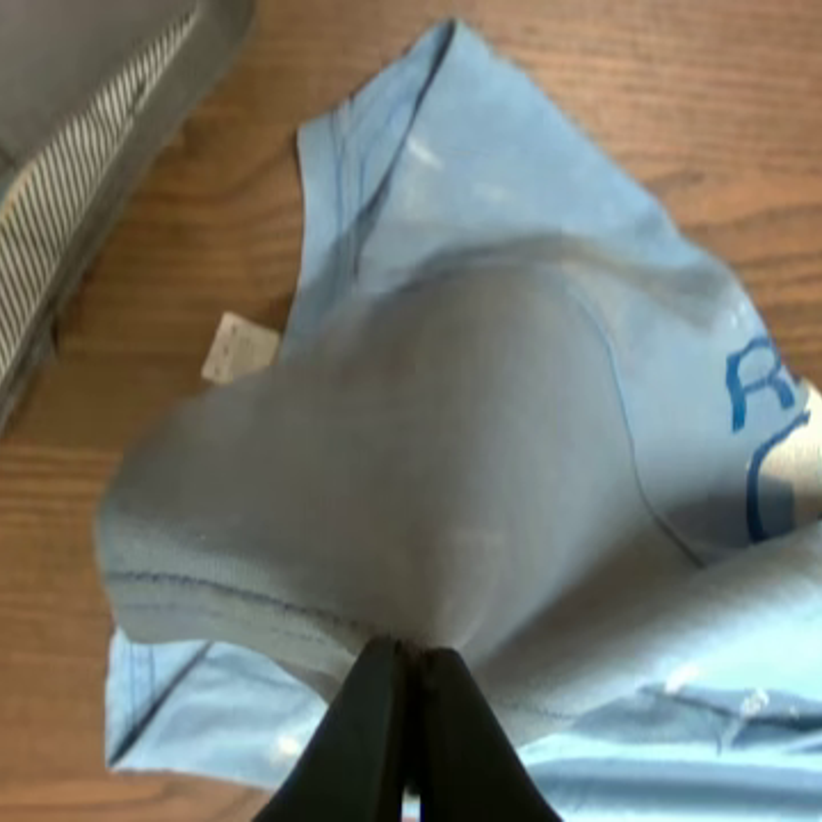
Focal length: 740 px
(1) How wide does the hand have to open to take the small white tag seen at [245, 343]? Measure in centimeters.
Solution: 2.1cm
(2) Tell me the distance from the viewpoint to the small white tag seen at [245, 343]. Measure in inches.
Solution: 11.0in
